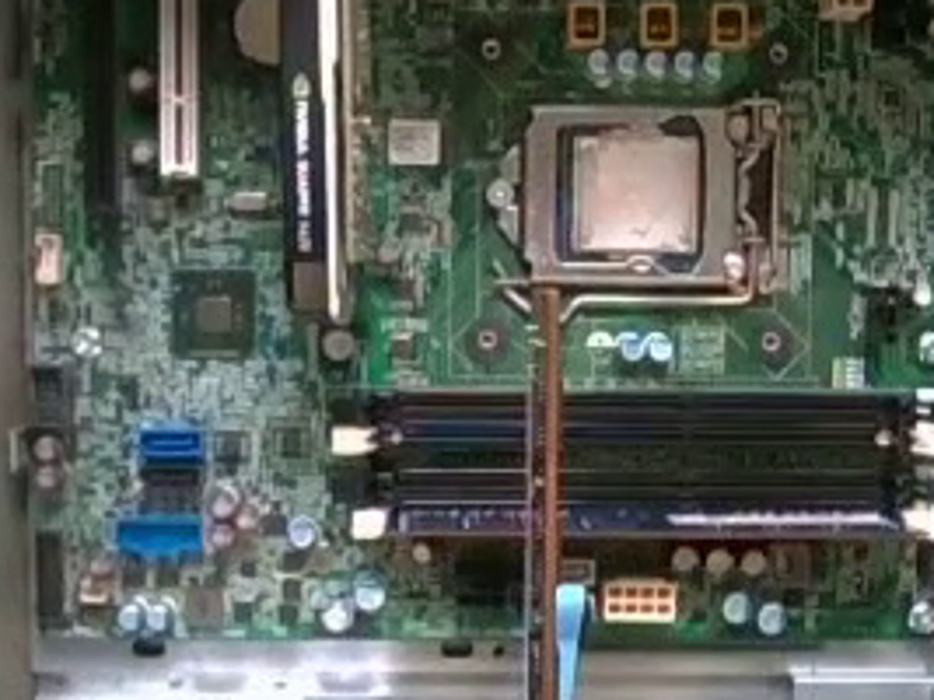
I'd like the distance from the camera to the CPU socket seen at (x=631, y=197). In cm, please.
36 cm

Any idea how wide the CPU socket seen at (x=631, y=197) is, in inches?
2 in

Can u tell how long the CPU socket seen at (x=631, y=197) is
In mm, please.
69 mm

